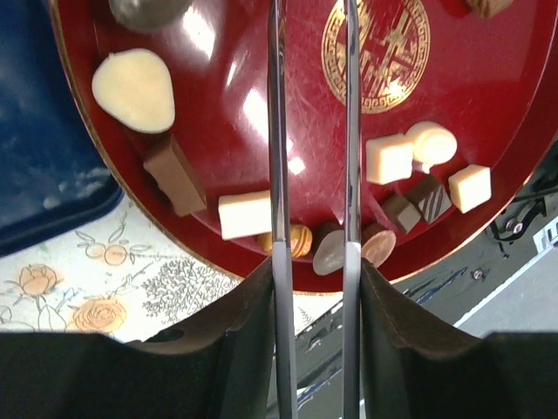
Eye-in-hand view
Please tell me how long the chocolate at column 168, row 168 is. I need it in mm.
36 mm
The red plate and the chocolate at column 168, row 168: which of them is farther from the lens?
The red plate
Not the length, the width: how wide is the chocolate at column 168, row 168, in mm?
18 mm
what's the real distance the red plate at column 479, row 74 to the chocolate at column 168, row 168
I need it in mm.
202 mm
